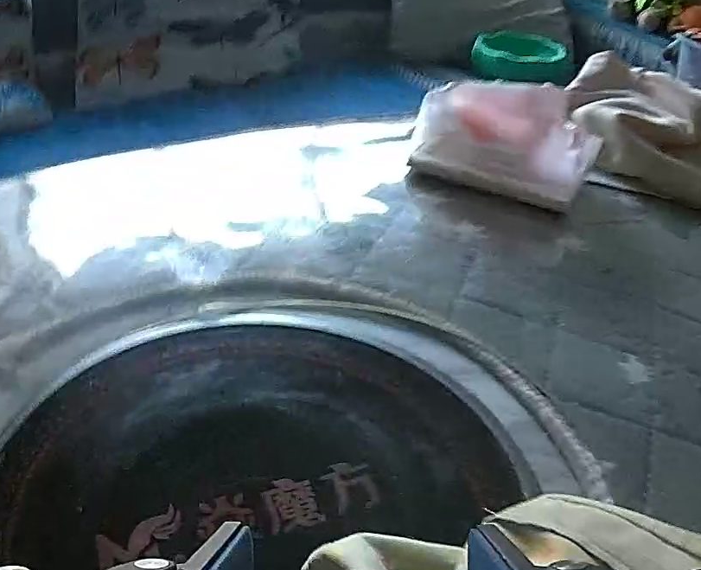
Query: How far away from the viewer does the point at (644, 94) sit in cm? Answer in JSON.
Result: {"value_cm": 54.4}
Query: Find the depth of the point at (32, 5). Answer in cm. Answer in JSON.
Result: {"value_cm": 141.3}
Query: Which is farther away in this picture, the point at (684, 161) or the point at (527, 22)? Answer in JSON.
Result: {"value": "point at (527, 22)"}
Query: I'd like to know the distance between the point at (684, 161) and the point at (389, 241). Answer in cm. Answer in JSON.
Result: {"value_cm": 29.2}
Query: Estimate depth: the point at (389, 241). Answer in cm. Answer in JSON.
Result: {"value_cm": 38.8}
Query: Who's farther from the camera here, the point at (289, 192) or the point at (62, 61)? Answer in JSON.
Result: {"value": "point at (62, 61)"}
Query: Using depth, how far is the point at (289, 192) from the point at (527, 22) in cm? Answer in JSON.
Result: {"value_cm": 166.1}
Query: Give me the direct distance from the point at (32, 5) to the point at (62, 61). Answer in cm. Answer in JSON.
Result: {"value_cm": 18.3}
